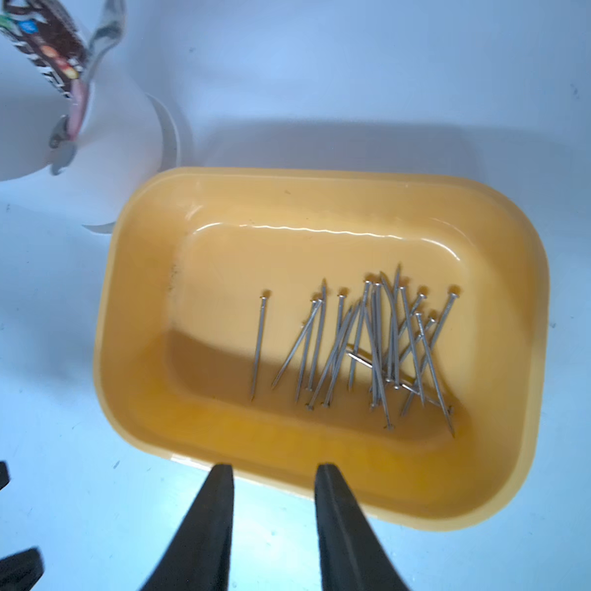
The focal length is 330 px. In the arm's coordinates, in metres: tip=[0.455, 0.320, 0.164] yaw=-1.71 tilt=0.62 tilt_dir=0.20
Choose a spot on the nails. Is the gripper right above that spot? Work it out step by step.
Nails: at (356, 348)
Going straight down, the gripper lands at: (320, 395)
Error right in the image ≈ 0.025 m
Error up in the image ≈ 0.030 m
Image right, in the arm's axes = (cos(yaw), sin(yaw)) = (cos(-1.71), sin(-1.71)) = (-0.139, -0.990)
Image up, in the arm's axes = (-sin(yaw), cos(yaw)) = (0.990, -0.139)
Move = error right · image right + error up · image up = 0.025 · (-0.139, -0.990) + 0.030 · (0.990, -0.139) = (0.026, -0.029) m
Goal = tip + move = (0.455, 0.320) + (0.026, -0.029) = (0.481, 0.291) m
Distance to move = √(0.026² + (-0.029)²) = 0.039 m
Lined up (within 0.02 m)? 0.039 ≥ 0.02, so no
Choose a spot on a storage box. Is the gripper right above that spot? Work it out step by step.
Storage box: at (126, 286)
Going straight down, the gripper lands at: (320, 395)
Error right in the image ≈ -0.123 m
Error up in the image ≈ 0.068 m
Image right, in the arm's axes = (cos(yaw), sin(yaw)) = (cos(-1.71), sin(-1.71)) = (-0.139, -0.990)
Image up, in the arm's axes = (-sin(yaw), cos(yaw)) = (0.990, -0.139)
Move = error right · image right + error up · image up = -0.123 · (-0.139, -0.990) + 0.068 · (0.990, -0.139) = (0.084, 0.112) m
Goal = tip + move = (0.455, 0.320) + (0.084, 0.112) = (0.539, 0.432) m
Distance to move = √(0.084² + 0.112²) = 0.140 m
Lined up (within 0.02 m)? 0.140 ≥ 0.02, so no
